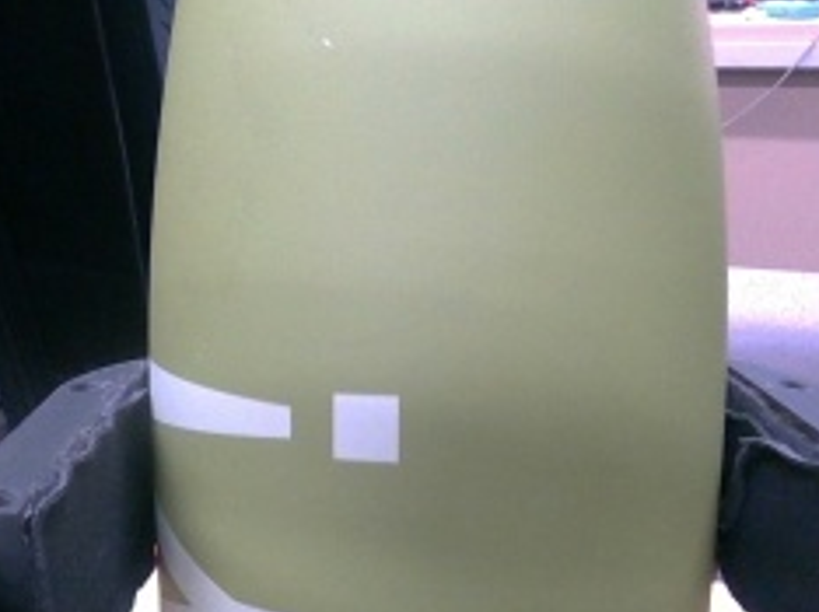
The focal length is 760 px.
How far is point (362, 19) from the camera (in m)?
0.064
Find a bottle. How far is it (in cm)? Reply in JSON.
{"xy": [439, 361], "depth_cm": 6.6}
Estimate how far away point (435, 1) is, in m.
0.063
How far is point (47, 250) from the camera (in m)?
1.433
